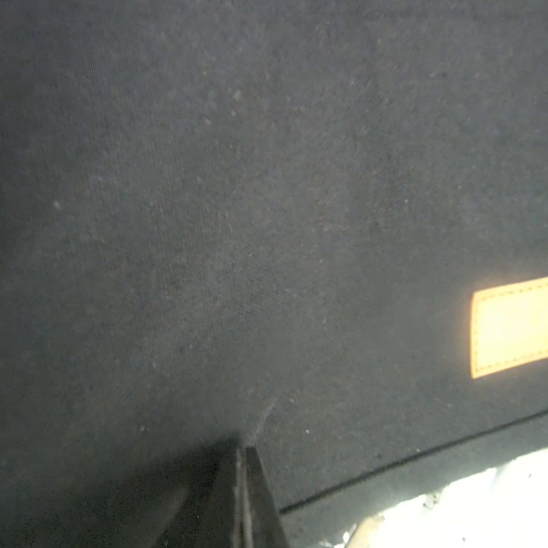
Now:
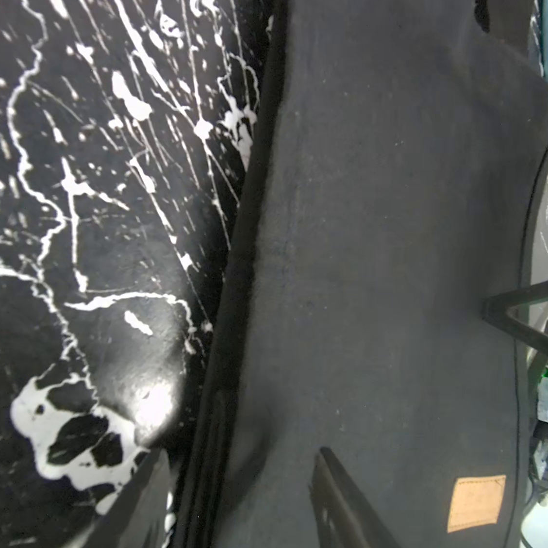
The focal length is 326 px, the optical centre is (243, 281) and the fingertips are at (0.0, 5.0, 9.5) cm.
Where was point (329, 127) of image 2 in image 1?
out of view
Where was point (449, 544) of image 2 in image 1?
[481, 394]
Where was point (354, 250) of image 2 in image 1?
out of view
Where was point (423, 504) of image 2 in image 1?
[406, 344]
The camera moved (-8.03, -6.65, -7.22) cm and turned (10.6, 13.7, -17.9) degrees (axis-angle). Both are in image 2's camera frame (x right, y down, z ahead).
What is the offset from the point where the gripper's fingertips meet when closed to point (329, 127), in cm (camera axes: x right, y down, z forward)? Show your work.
Same point in image 1: out of view, so can't triangulate
Depth: about 12.8 cm
Right of the camera: about 3.4 cm
Down from the camera: about -5.7 cm
Offset = (right, down, depth) - fingertips = (3.4, -5.7, 12.8) - (0.0, 5.0, 9.5) = (3.4, -10.7, 3.3) cm
Between the fingers? no
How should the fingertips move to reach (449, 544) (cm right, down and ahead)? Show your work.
Same point in image 1: (481, 394)
Lens distortion: small
With the camera's turn undone = (481, 394) rotated by (-10.6, -13.7, 17.9) degrees = (343, 504)
Disparity in x = 343 - 449 = -106 px
Pixels from centre = 343 - 243 = 100 px
Depth = (focal length * move right - pixels from centre * move ahead) / disparity = (326 * (-8.03) - 100 * (-7.22)) / (-106) = (-2617.78 - (-722)) / (-106) = -1895.78 / (-106) = 17.9 cm
Right of the camera: about 11.4 cm
Down from the camera: about 13.5 cm
Offset = (right, down, depth) - fingertips = (11.4, 13.5, 17.9) - (0.0, 5.0, 9.5) = (11.4, 8.5, 8.4) cm
Between the fingers? no
